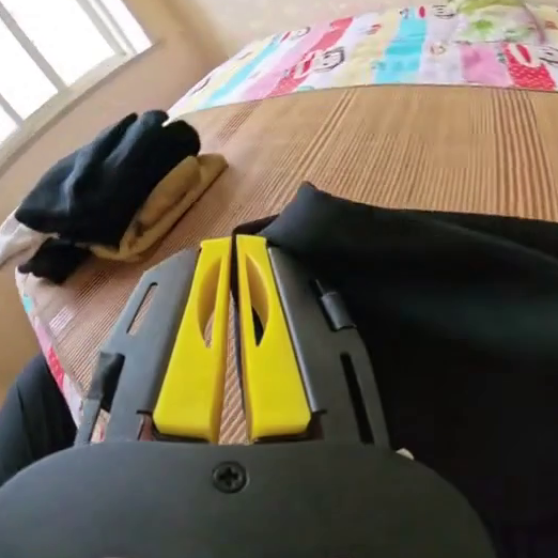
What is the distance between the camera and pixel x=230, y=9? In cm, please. Close to 105.8 cm.
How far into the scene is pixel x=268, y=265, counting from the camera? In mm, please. I'd estimate 105 mm.
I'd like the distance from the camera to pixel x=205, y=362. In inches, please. The depth is 2.9 in.
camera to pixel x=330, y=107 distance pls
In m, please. It's about 0.526 m away.
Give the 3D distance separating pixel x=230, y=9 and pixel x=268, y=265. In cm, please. I'd say 161.5 cm.
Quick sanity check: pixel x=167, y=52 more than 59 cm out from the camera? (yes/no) Yes.
